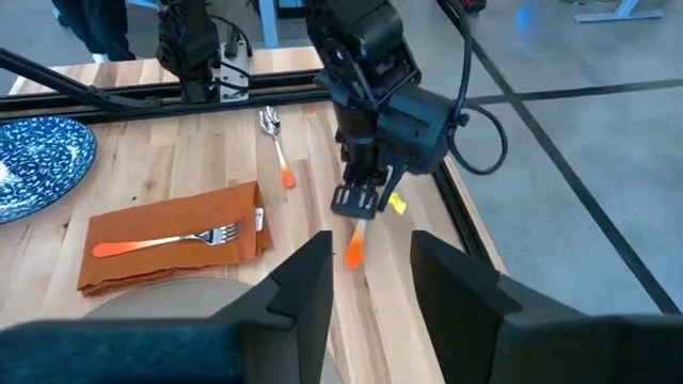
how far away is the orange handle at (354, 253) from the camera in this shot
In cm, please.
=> Estimated at 45.0 cm.
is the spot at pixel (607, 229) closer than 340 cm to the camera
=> Yes.
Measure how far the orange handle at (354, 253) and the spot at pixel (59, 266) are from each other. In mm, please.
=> Around 383 mm, point to point.
